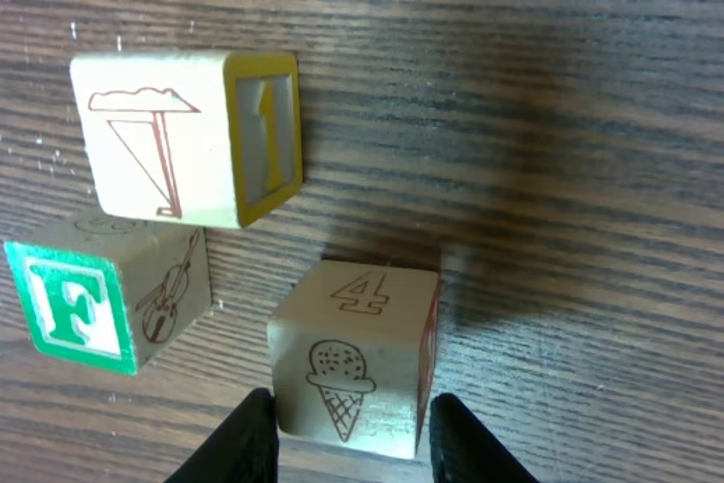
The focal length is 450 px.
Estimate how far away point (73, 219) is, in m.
0.109
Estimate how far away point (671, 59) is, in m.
0.079
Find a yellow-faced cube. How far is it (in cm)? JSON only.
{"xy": [182, 133], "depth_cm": 7.6}
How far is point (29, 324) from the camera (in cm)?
10.6
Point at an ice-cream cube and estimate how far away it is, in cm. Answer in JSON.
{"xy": [348, 342], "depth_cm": 8.3}
